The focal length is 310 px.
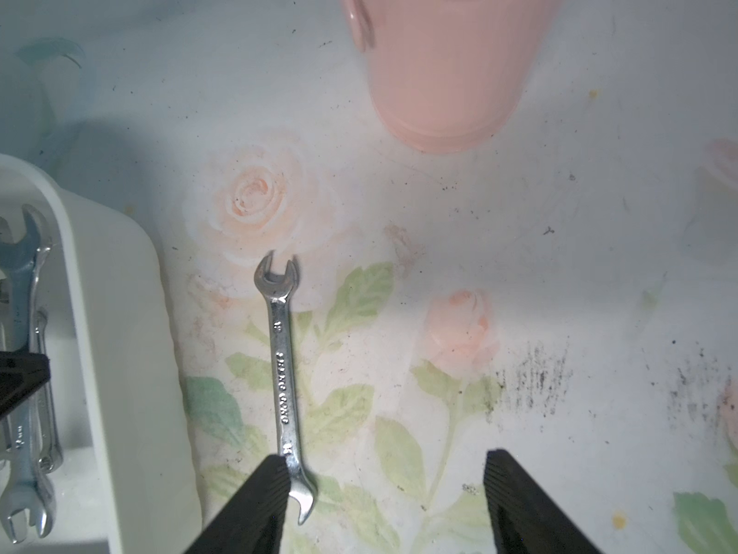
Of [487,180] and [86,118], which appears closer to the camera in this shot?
[487,180]

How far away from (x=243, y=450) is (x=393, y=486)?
96mm

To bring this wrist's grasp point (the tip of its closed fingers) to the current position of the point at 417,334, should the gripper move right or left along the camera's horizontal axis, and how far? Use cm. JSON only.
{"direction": "right", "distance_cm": 2.6}

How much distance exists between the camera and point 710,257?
16.5 centimetres

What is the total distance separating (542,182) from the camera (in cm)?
18.0

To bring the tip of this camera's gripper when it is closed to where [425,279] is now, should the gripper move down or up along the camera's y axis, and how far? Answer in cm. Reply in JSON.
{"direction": "up", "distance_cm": 5.1}

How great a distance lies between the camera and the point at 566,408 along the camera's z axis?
0.171 meters

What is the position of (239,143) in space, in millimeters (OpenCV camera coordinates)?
(-85, -81, 209)

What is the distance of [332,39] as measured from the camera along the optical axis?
20.3cm

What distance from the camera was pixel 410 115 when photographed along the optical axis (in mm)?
162

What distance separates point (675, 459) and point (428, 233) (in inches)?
6.94

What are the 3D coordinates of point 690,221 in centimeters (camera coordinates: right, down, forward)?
(17.8, -2.9, 16.8)

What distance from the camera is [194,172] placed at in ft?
0.696

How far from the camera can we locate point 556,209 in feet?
0.584

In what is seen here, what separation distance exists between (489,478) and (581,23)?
0.233 m

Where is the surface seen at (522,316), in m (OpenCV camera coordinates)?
(0.089, 0.021, 0.177)

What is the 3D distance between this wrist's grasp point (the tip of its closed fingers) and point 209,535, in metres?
0.047

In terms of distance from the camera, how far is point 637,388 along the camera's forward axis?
0.166m

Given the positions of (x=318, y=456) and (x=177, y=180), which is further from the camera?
(x=177, y=180)

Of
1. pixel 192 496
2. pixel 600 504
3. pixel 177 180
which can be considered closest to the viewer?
pixel 600 504

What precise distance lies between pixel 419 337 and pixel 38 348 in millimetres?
244

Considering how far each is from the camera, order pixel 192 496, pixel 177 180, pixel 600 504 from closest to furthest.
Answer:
pixel 600 504 → pixel 192 496 → pixel 177 180

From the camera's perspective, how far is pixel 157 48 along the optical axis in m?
0.222

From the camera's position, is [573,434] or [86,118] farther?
[86,118]

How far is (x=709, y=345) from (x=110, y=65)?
0.410 m

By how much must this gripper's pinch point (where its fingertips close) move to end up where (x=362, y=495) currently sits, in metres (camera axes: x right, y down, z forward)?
(-0.007, 0.069, 0.090)

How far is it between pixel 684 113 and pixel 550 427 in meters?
0.181
